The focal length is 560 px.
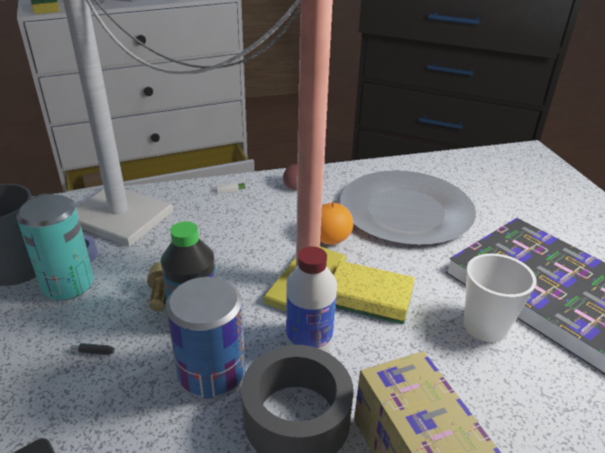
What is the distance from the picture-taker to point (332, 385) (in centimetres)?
56.0

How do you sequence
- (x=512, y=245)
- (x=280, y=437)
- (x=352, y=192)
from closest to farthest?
(x=280, y=437) < (x=512, y=245) < (x=352, y=192)

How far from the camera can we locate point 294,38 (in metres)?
2.683

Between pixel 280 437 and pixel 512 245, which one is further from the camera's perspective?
pixel 512 245

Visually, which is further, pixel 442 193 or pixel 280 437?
pixel 442 193

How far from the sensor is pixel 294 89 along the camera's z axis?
283.5cm

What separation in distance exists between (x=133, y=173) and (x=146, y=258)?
108.4 cm

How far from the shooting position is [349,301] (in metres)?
0.681

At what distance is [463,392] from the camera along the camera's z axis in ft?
1.965

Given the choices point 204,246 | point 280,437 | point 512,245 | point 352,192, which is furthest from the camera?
point 352,192

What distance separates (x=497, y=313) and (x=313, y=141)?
10.85 inches

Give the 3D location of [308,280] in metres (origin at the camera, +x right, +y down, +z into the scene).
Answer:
(0.006, 0.056, 0.577)

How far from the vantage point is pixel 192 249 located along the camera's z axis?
605 mm

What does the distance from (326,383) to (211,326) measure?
0.452ft

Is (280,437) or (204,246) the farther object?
(204,246)

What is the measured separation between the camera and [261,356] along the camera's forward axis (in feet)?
1.865

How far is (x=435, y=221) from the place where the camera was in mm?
848

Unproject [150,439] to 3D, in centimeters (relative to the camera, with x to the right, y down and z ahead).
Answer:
(-14.9, 20.9, 54.1)

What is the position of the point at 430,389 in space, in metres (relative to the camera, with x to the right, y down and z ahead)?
(0.115, 0.146, 0.507)

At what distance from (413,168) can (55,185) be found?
1596mm

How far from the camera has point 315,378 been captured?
58.2 cm

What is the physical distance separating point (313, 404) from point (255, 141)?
1.932 meters

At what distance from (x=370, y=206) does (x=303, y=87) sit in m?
0.344
